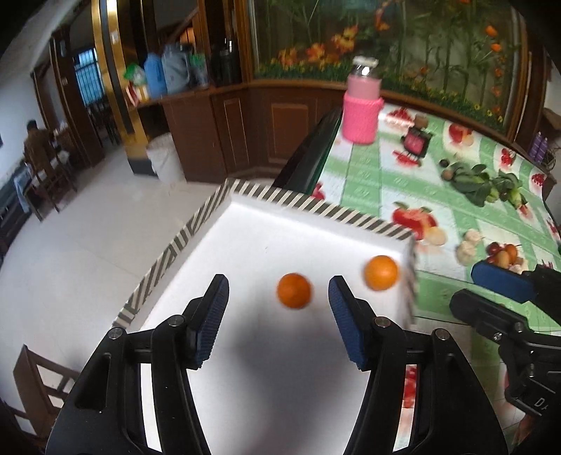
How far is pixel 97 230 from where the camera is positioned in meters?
1.340

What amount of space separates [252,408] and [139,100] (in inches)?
73.88

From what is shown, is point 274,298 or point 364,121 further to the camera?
point 364,121

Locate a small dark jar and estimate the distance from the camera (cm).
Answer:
(416, 142), 36.2 cm

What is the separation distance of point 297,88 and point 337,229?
1138mm

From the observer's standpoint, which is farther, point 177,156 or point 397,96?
point 177,156

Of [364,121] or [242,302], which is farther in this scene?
[364,121]

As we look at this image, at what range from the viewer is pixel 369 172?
0.340 m

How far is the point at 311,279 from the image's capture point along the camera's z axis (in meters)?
0.201

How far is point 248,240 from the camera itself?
0.232m

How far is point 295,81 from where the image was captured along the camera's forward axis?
39.75 inches

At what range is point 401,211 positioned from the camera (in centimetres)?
27.4

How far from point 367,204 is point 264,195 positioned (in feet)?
0.489

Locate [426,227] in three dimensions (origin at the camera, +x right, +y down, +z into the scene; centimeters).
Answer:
(20.9, -0.2, 25.2)

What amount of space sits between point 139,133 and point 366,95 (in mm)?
1869

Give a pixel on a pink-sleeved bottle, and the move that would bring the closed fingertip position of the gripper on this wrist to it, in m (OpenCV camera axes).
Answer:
(362, 105), offset (0.162, -0.272, 0.213)

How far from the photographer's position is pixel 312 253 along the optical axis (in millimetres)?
221

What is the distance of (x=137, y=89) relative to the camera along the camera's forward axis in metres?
1.115

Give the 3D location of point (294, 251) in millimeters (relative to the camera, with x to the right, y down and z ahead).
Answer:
(17, 23, 223)
